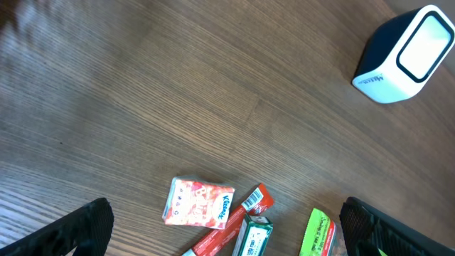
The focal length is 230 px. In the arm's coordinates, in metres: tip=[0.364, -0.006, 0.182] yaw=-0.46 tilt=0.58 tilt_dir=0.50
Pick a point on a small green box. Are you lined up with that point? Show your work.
Small green box: at (257, 227)
Where the gripper would land: (169, 157)
Error right in the image ≈ 0.101 m
Error up in the image ≈ -0.084 m
Image right, in the arm's axes = (cos(yaw), sin(yaw)) = (cos(-0.46), sin(-0.46)) = (0.896, -0.444)
Image up, in the arm's axes = (-sin(yaw), cos(yaw)) = (0.444, 0.896)
Move = error right × image right + error up × image up = 0.101 × (0.896, -0.444) + (-0.084) × (0.444, 0.896) = (0.053, -0.120) m
Target = tip + move = (0.364, -0.006) + (0.053, -0.120) = (0.417, -0.126) m
Length of the move = √(0.053² + (-0.120)²) = 0.131 m
Lined up (within 0.02 m)? 0.131 ≥ 0.02, so no
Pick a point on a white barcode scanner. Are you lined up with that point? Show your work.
White barcode scanner: at (409, 45)
Where the gripper would land: (169, 157)
Error right in the image ≈ 0.319 m
Error up in the image ≈ 0.158 m
Image right, in the arm's axes = (cos(yaw), sin(yaw)) = (cos(-0.46), sin(-0.46)) = (0.896, -0.444)
Image up, in the arm's axes = (-sin(yaw), cos(yaw)) = (0.444, 0.896)
Move = error right × image right + error up × image up = 0.319 × (0.896, -0.444) + 0.158 × (0.444, 0.896) = (0.356, 0.000) m
Target = tip + move = (0.364, -0.006) + (0.356, 0.000) = (0.720, -0.006) m
Length of the move = √(0.356² + 0.000²) = 0.356 m
Lined up (within 0.02 m)? 0.356 ≥ 0.02, so no
